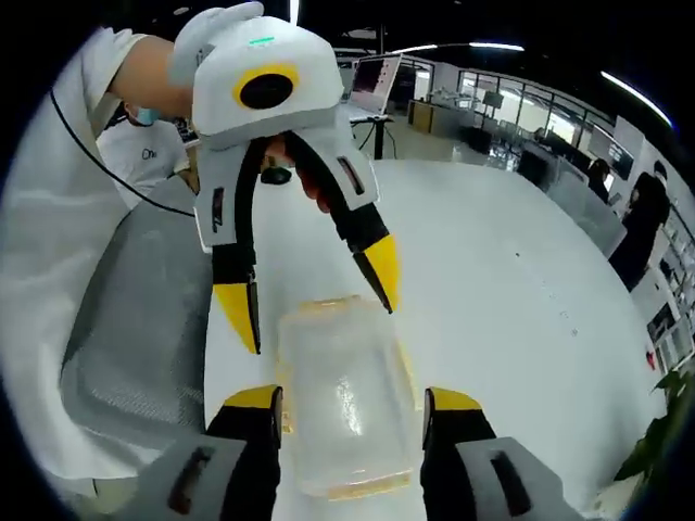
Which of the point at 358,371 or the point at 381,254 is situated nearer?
the point at 381,254

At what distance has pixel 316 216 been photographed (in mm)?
447

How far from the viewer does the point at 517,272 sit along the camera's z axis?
0.355 meters

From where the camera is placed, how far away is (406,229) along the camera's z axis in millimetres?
425

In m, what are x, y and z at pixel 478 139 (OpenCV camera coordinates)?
(2.613, -2.802, 3.472)

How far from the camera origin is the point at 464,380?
0.772 feet

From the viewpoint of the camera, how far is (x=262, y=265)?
14.08 inches

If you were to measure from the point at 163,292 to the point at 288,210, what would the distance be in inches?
12.01

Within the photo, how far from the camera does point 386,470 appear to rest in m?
0.171

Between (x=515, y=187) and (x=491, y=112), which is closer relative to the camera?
(x=515, y=187)

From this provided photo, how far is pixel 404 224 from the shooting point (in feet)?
1.425

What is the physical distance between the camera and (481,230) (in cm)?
43.6

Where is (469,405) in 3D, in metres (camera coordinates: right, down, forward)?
(0.051, 0.055, 0.077)

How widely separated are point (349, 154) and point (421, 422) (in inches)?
10.24

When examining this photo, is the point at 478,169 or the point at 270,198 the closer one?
the point at 270,198

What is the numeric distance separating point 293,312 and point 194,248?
237 mm

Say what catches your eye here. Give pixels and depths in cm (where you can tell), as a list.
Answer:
- table [521, 282]: 34.0 cm
- container [345, 396]: 22.9 cm
- grey chair [141, 316]
- white sleeve [105, 56]

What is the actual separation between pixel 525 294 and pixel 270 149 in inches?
16.98
